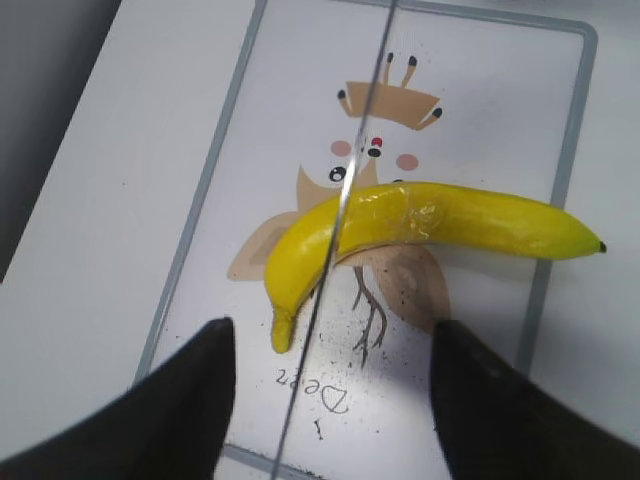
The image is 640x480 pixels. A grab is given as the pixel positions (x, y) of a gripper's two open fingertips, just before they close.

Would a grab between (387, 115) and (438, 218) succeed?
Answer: No

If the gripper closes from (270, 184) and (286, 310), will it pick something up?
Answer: No

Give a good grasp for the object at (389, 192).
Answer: [[380, 174], [414, 269]]

